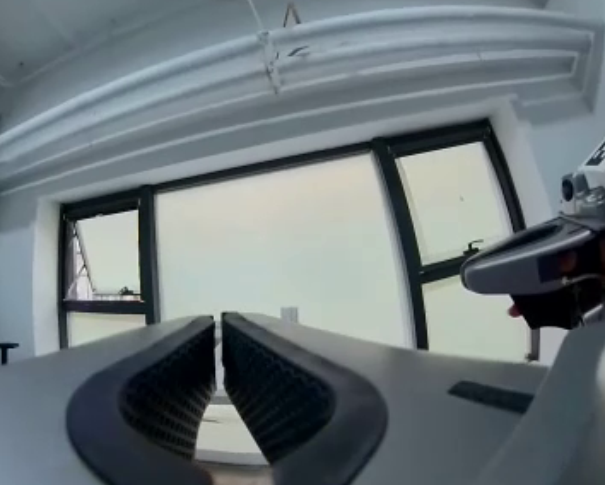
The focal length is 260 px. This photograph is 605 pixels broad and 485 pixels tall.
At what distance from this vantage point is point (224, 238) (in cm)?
169.9

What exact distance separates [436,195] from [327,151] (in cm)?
78.0

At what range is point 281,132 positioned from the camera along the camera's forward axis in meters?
1.408

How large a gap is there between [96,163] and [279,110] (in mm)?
1345

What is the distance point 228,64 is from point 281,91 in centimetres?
38.2

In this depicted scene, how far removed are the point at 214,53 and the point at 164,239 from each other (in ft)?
4.295

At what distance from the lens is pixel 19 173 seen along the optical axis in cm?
128.0

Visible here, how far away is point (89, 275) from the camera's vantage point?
1.784 meters

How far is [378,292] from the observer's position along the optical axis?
1.693 m

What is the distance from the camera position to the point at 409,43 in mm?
1114

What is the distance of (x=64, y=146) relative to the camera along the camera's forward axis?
1085 mm

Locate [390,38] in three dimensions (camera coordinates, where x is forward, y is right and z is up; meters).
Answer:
(1.097, 0.516, 0.975)

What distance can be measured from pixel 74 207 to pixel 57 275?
0.617 meters

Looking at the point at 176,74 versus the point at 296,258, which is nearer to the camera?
the point at 176,74

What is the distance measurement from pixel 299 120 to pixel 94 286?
2131 millimetres

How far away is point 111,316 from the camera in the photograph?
161.2 centimetres

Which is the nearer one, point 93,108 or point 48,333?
point 93,108

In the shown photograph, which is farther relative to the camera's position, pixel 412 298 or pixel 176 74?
pixel 412 298

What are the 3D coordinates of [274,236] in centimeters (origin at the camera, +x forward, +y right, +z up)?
(170.8, -17.9, 3.7)

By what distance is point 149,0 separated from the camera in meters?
1.245

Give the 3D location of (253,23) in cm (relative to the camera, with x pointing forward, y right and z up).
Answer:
(133.8, -22.6, 145.2)
